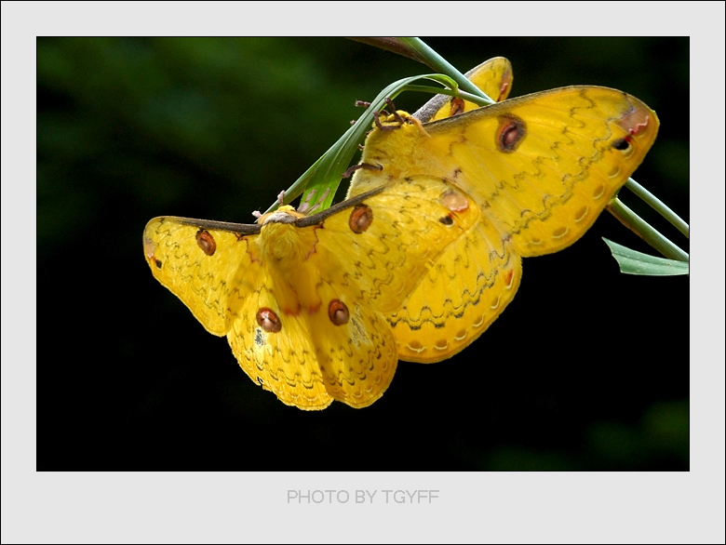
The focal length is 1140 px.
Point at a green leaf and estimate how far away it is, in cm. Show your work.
Pixel: (350, 146)
Edge pixels: (266, 211), (437, 73)
Size in the image = sqrt((437 - 266)^2 + (211 - 73)^2) = 220 px
Real size: about 6.7 cm
Depth = focal length * real size / size in the image = 1140 * 6.7 / 220 = 34.7 cm
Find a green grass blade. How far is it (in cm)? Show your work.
Pixel: (657, 206)
Edge pixels: (627, 179), (688, 232)
Size in the image = sqrt((688 - 627)^2 + (232 - 179)^2) = 81 px
Real size: about 2.5 cm
Depth = focal length * real size / size in the image = 1140 * 2.5 / 81 = 35.2 cm
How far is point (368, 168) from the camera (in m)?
0.370
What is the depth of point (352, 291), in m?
0.366
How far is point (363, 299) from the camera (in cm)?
36.3
